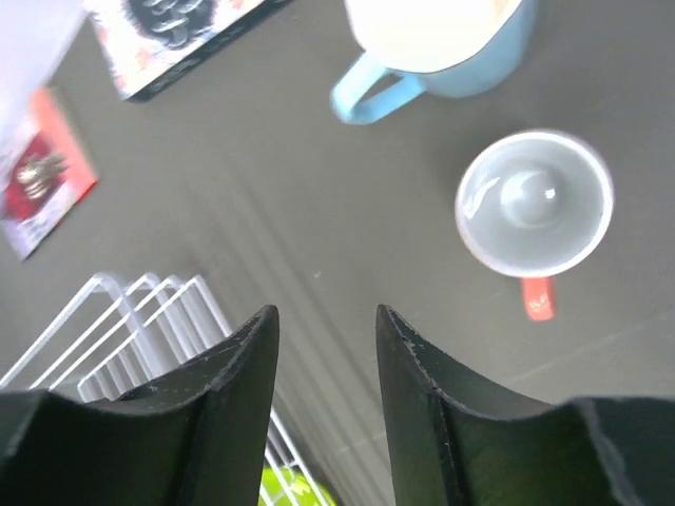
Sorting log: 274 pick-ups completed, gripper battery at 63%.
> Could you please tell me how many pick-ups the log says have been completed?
274 pick-ups
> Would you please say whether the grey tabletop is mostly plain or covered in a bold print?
Mostly plain
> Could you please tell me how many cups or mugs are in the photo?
Two
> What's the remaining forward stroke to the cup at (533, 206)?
11.1 centimeters.
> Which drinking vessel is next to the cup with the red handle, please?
The light blue mug
